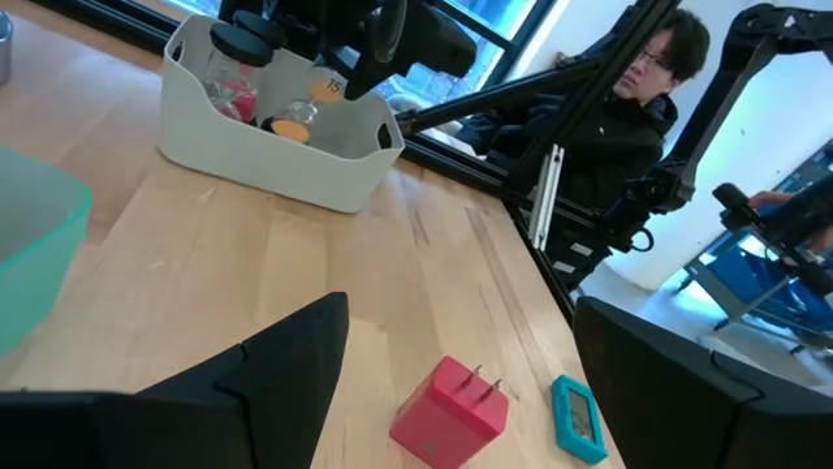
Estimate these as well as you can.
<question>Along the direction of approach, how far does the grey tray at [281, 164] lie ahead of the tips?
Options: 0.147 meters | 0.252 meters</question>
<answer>0.252 meters</answer>
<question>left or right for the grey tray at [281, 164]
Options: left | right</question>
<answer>left</answer>
